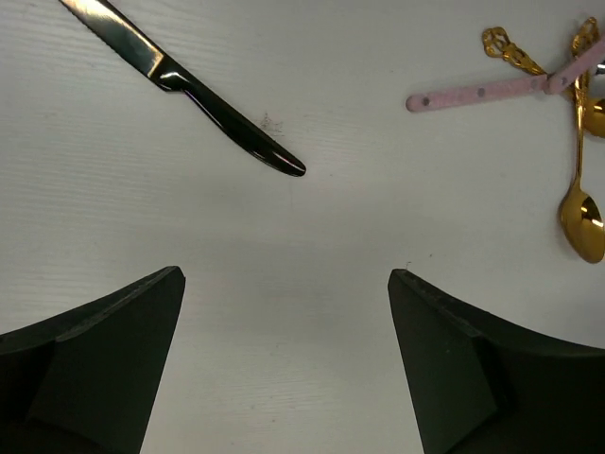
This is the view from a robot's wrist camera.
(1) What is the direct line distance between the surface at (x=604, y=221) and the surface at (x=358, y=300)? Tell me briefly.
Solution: Close to 10 inches.
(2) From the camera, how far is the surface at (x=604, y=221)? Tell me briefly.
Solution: Around 14 inches.
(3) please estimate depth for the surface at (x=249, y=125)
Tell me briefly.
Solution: Looks like 10 inches.
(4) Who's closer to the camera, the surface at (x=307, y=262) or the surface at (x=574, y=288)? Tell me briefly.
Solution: Going with the surface at (x=307, y=262).
